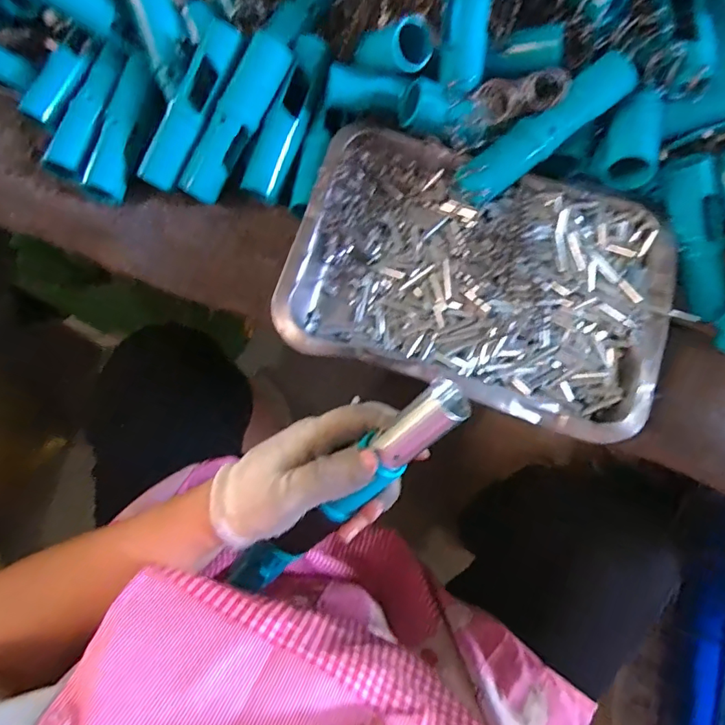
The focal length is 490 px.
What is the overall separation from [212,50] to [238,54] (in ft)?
0.056

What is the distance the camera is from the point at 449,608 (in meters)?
0.468

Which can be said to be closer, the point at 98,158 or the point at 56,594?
the point at 56,594

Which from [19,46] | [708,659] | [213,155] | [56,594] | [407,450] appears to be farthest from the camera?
[708,659]

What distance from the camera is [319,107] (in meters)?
0.355

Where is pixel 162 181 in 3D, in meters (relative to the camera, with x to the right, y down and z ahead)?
(-0.146, -0.133, 0.351)

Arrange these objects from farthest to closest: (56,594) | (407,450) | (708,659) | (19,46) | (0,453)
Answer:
(0,453)
(708,659)
(19,46)
(56,594)
(407,450)

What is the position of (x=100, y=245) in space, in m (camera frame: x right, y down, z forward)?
(-0.211, -0.094, 0.386)

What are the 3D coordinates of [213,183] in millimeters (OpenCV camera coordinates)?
(-111, -134, 357)

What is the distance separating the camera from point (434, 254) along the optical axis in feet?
1.143

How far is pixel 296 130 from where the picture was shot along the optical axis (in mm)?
353

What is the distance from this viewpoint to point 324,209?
33.1 cm

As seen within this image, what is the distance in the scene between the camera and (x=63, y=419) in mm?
871

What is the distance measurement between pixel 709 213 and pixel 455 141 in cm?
18.6

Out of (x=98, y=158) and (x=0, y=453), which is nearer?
(x=98, y=158)

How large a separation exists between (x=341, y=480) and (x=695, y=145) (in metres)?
0.384

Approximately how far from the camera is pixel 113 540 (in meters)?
0.314

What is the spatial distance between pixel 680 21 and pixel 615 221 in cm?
13.5

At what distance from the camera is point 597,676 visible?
464 mm

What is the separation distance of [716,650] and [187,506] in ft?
1.843

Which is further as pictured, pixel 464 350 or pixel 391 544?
pixel 391 544

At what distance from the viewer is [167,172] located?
1.148 feet

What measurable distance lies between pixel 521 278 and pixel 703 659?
0.510m
